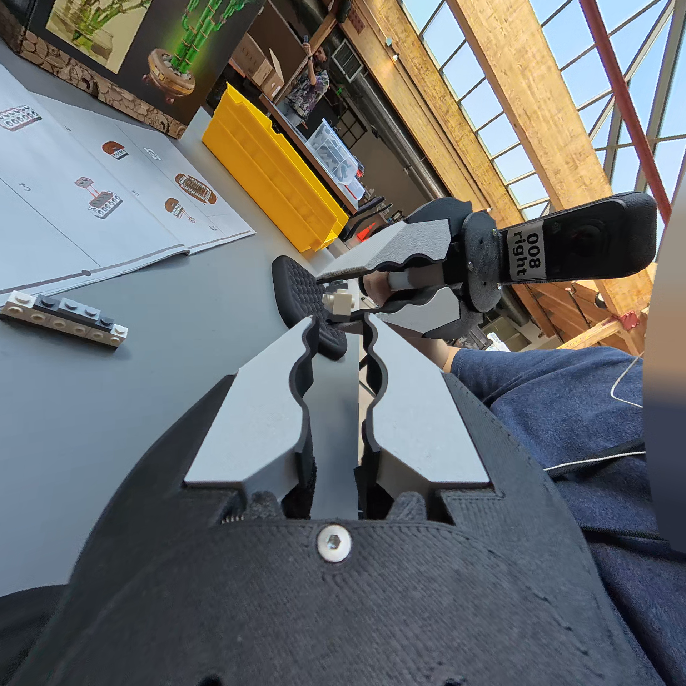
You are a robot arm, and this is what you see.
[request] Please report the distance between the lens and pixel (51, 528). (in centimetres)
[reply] 11.0 centimetres
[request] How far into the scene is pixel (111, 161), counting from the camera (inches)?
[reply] 10.9 inches
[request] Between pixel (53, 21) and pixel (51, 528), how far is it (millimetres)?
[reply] 422 millimetres
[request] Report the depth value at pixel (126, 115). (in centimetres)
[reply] 36.1 centimetres
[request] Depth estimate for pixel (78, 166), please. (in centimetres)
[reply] 22.3 centimetres
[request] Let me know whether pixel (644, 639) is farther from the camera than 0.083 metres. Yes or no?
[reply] yes
